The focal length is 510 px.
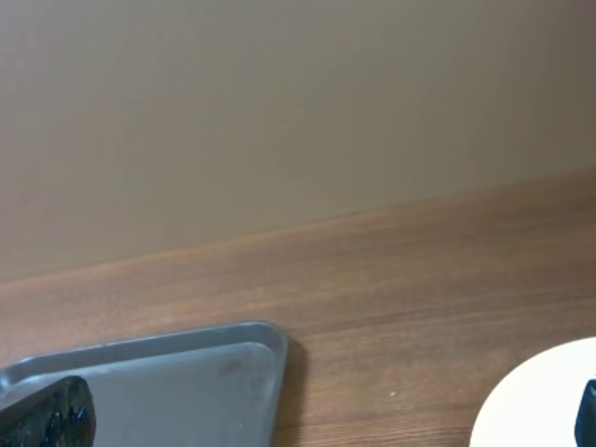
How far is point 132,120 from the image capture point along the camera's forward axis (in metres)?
0.610

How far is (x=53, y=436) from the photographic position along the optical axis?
8.5 cm

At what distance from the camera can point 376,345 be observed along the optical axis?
39.6cm

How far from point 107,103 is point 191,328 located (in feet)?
0.952

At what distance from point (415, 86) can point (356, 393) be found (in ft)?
1.163

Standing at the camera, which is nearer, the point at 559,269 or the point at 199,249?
the point at 559,269

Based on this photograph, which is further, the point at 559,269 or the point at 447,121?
the point at 447,121

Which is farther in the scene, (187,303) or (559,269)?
(187,303)

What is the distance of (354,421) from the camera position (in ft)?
1.094

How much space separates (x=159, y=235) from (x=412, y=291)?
36.7 centimetres

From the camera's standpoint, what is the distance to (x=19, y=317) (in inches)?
24.27

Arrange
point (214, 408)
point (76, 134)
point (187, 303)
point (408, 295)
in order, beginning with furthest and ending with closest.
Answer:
1. point (76, 134)
2. point (187, 303)
3. point (408, 295)
4. point (214, 408)

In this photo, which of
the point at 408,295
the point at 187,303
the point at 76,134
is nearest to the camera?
the point at 408,295

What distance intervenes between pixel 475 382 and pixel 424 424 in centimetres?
4.8

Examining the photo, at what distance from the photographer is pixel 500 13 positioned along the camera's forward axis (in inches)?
20.30

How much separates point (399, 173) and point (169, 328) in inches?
12.39

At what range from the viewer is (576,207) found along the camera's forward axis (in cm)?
50.5

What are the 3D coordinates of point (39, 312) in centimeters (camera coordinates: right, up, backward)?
(-30.3, -10.5, -61.5)

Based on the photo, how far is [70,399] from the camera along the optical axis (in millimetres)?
91

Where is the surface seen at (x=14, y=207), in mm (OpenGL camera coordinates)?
(-366, 21, -678)

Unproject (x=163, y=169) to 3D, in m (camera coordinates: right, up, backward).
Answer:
(-0.164, 0.066, -0.634)

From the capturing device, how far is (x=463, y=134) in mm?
578

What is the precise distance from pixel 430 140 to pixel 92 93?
39.9 centimetres
